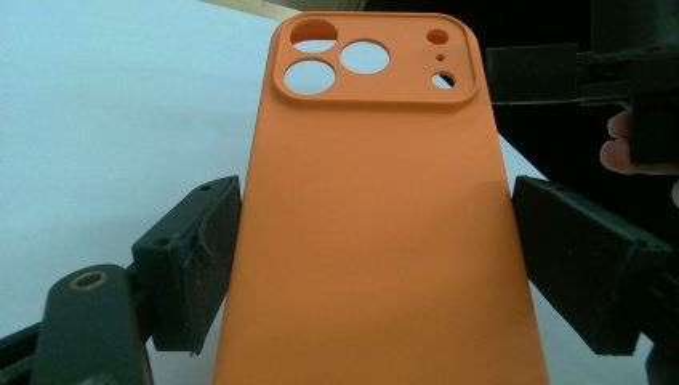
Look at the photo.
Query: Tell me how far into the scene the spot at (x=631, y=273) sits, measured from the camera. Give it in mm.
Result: 63 millimeters
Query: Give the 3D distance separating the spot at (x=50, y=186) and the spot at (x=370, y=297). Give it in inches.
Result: 5 inches
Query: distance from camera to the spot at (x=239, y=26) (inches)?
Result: 12 inches
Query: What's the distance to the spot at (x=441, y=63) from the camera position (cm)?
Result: 10 centimeters
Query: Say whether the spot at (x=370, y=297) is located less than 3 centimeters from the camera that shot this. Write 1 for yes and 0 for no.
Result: 0
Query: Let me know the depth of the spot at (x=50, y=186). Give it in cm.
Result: 14 centimeters
